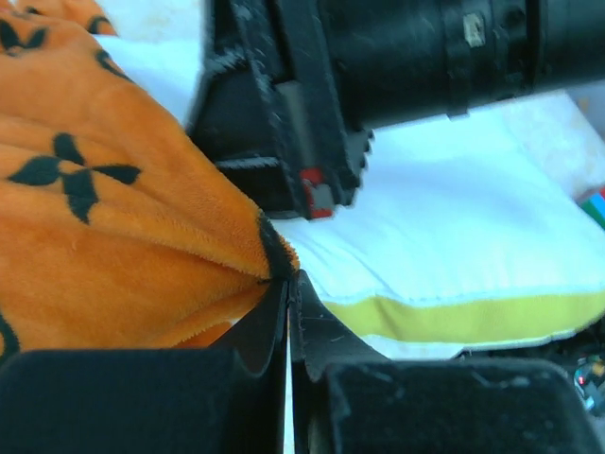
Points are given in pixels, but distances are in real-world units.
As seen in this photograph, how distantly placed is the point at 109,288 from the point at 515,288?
213 millimetres

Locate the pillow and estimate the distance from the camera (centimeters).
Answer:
(469,209), 26.0 centimeters

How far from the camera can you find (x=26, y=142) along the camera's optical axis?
157mm

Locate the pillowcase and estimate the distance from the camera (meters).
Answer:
(25,218), 0.136 meters

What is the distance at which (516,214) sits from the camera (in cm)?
26.1

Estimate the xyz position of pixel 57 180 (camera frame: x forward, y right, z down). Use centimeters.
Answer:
(14.3, -8.8, -1.7)

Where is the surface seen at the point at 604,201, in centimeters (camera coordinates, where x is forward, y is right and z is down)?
(50.7, 37.0, -3.1)

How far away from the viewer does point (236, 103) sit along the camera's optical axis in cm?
15.3

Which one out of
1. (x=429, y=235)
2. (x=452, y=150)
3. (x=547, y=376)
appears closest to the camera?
(x=547, y=376)

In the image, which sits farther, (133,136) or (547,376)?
(133,136)

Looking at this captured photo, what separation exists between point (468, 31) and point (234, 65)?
2.99 inches

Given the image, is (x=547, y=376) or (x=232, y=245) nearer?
(x=547, y=376)

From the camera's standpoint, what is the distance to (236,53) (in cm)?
14.0

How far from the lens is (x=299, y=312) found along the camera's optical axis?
0.101 m

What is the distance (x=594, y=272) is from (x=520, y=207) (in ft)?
0.186

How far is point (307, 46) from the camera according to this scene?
0.120 metres

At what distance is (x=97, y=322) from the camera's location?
137 millimetres

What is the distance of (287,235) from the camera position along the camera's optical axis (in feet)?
0.706

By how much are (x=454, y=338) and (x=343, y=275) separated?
84 mm
